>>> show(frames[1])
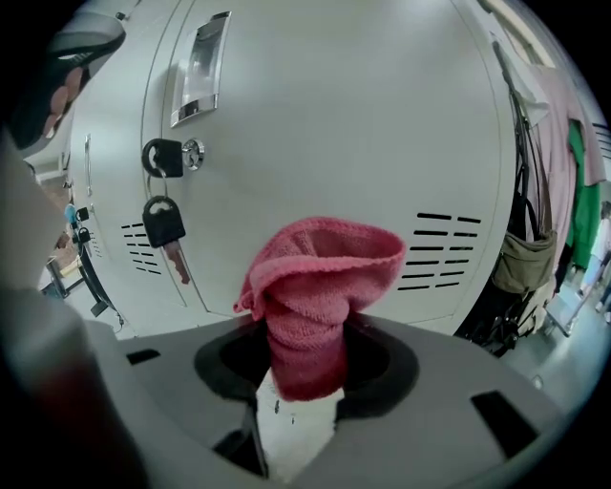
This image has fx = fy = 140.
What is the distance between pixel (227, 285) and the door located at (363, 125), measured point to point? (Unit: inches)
5.8 in or so.

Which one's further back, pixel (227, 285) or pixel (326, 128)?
I'd go with pixel (227, 285).

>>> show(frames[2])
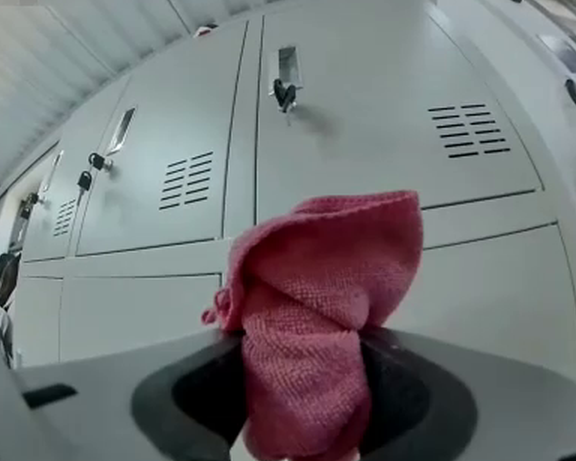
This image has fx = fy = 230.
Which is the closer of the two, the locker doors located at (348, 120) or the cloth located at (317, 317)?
Pretty sure it's the cloth.

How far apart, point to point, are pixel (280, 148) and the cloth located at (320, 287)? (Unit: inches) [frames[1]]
Straight line: 3.0 in.

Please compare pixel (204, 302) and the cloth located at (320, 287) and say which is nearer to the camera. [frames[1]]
The cloth located at (320, 287) is the nearer one.

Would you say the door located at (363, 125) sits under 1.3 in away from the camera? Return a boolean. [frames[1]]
False

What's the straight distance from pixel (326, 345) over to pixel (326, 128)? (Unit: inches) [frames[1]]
Around 4.5 in, point to point.

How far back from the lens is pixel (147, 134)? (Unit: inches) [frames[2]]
Its depth is about 11.5 in.

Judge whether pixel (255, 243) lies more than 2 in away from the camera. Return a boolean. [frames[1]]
True

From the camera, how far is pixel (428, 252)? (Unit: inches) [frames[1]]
3.2 in or so.

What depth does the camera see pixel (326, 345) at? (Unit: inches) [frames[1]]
Somewhere near 2.6 in.

